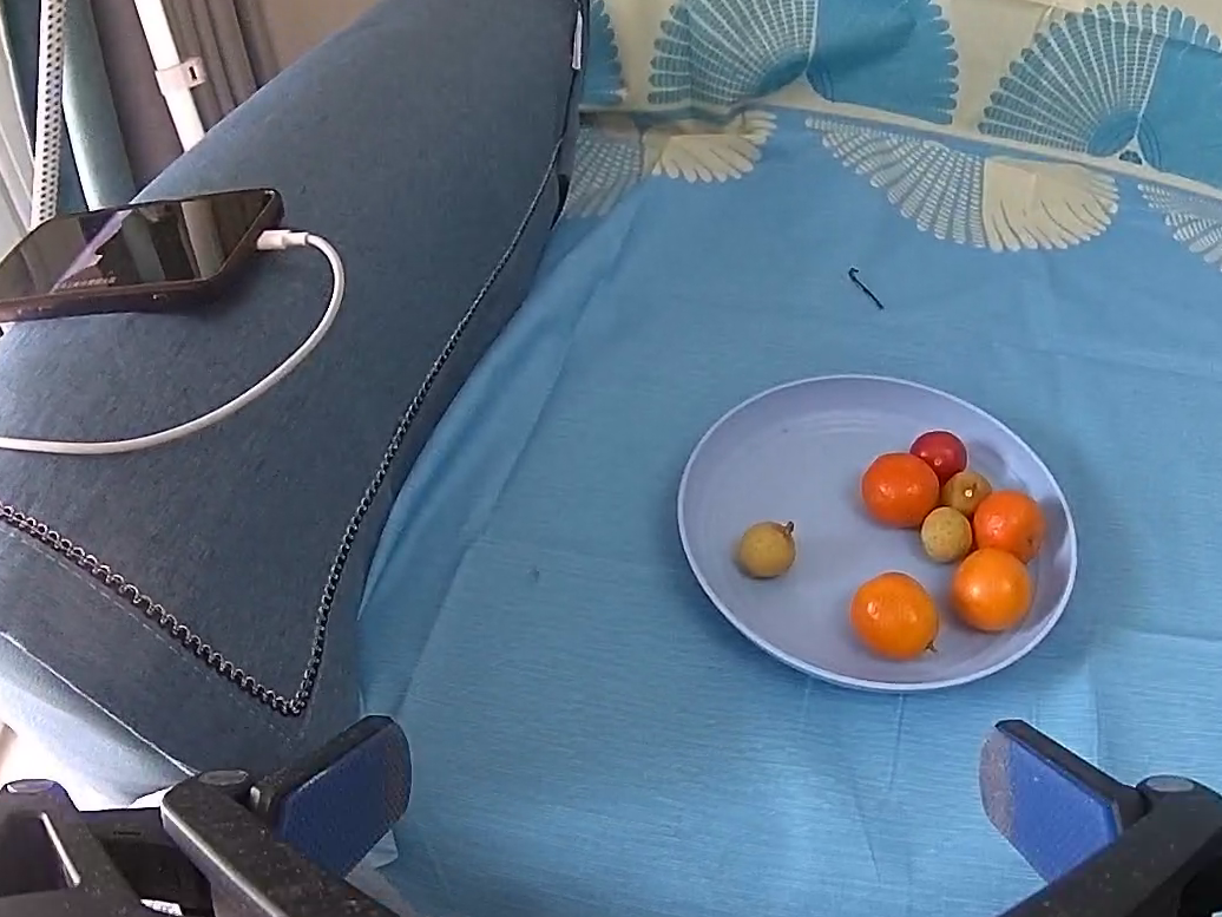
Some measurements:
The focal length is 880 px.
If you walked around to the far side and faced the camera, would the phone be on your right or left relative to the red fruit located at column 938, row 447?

right

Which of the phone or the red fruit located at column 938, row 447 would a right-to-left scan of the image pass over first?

the red fruit

